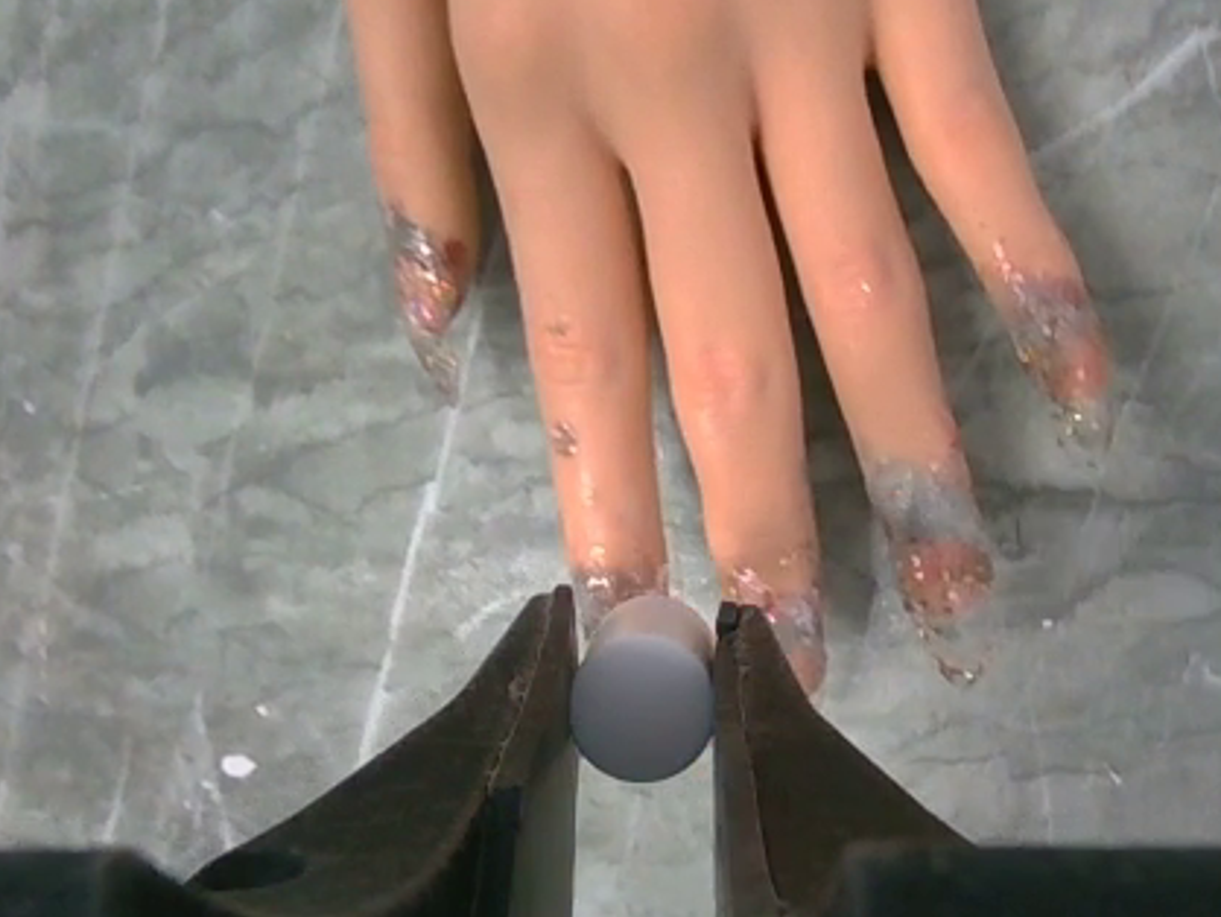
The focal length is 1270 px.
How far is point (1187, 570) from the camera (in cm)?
17.8
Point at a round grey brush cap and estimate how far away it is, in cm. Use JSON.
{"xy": [644, 702], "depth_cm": 13.1}
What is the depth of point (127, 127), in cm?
22.5
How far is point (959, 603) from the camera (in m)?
0.169
